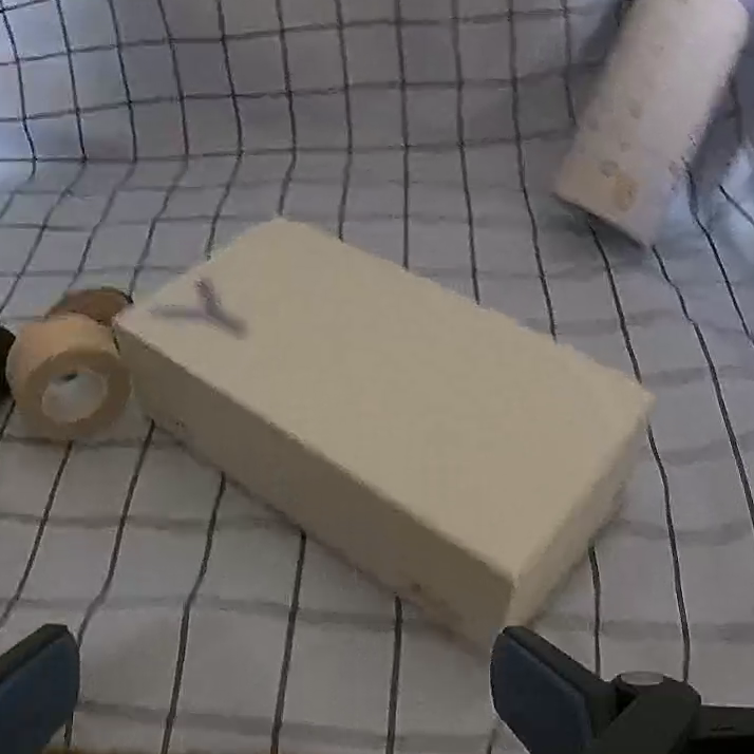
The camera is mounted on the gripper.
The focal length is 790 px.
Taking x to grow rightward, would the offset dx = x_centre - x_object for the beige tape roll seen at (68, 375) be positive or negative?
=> Positive
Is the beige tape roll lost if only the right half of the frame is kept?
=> Yes
